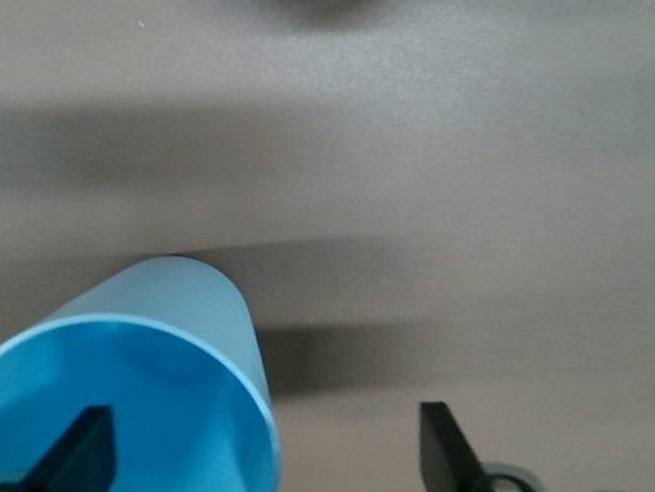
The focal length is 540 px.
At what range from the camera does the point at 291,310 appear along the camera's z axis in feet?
0.672

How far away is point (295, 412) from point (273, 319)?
4.2 cm

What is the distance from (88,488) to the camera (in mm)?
132

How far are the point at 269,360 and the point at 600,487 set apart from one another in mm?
156

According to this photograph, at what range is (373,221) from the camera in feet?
0.648

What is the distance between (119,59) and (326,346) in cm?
12.8

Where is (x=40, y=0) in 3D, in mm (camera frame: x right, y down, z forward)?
(-94, -80, 165)

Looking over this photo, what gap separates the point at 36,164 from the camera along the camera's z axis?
0.180m

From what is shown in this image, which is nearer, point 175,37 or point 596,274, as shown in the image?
point 175,37

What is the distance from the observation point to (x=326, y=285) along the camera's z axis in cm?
20.3

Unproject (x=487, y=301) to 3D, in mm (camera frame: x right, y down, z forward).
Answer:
(62, 21, 211)

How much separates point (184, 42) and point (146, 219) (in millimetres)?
64

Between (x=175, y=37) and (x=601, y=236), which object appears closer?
(x=175, y=37)

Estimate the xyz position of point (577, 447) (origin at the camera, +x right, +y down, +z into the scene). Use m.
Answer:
(0.105, 0.085, 0.234)

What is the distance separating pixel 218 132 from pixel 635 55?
15.0 centimetres

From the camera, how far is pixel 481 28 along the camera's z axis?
0.181 meters

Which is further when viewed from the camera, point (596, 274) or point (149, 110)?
point (596, 274)

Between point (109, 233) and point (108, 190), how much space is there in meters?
0.016

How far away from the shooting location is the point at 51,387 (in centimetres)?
16.1

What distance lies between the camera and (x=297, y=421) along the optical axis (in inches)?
8.59

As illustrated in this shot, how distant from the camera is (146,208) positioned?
0.188 meters
